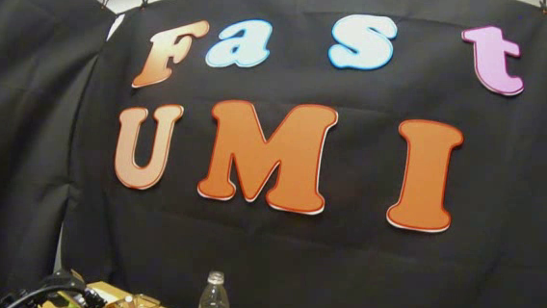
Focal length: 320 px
[request] Which is the more distant of the point at (126, 178) and the point at (317, 47)?
[reply] point at (126, 178)
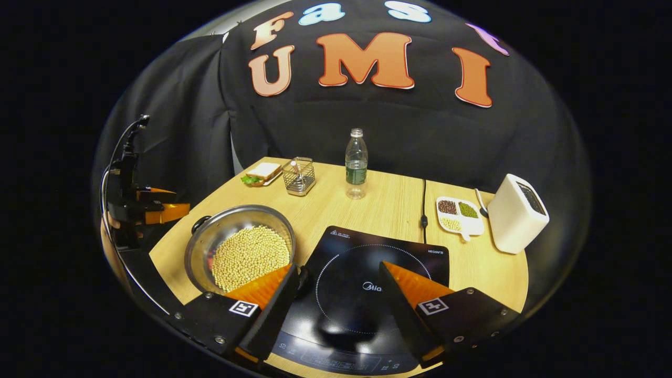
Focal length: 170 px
[request] Which is the more distant of the point at (459, 143) and the point at (426, 315)?
[reply] point at (459, 143)
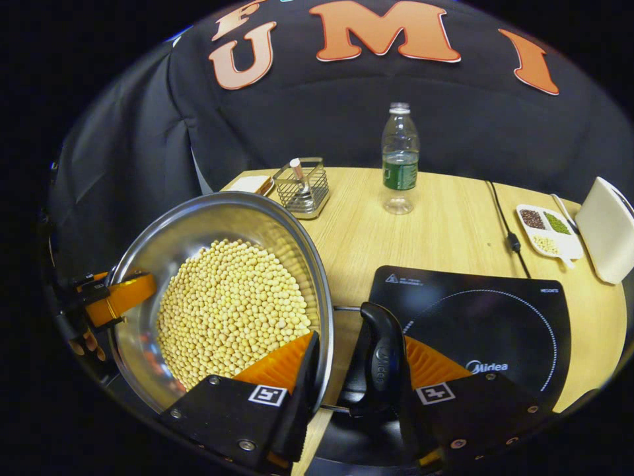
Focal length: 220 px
[request] Which is the more distant of the point at (404, 260) and the point at (341, 164)?
[reply] point at (341, 164)
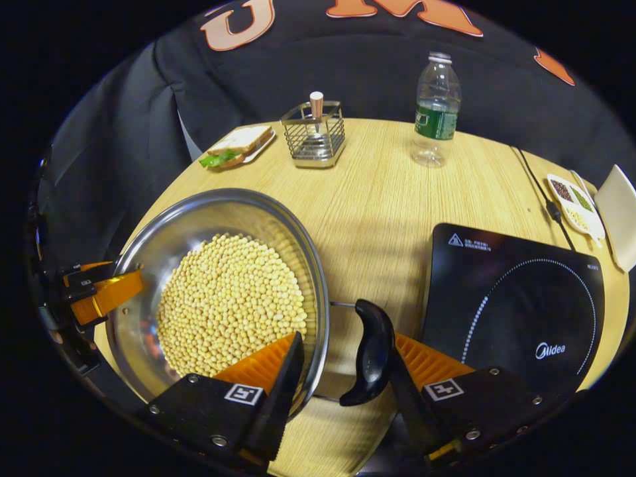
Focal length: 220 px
[request] Which is the more distant of the point at (381, 191) and the point at (205, 236)?
[reply] point at (381, 191)
